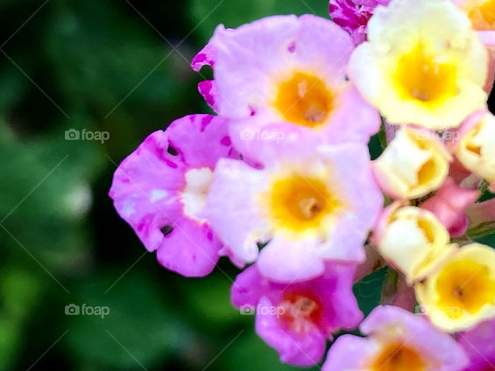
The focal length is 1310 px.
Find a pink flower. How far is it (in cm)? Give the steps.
Position in the image: (286, 80)
Edge pixels: (202, 51), (378, 115)
Size in pixels = √((378 − 202)² + (115 − 51)²) = 187 px
True size ≈ 1.0 cm
Depth = focal length × true size ÷ size in pixels = 1310 × 1.0 ÷ 187 = 7.0 cm
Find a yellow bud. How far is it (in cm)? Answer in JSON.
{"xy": [465, 289], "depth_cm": 7.1}
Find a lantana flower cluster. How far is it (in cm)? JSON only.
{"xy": [426, 220], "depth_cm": 7.0}
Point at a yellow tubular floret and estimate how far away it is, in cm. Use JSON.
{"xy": [420, 61], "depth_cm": 7.3}
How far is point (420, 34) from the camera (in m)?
0.073
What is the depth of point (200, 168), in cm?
7.8
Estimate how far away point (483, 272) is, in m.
0.070
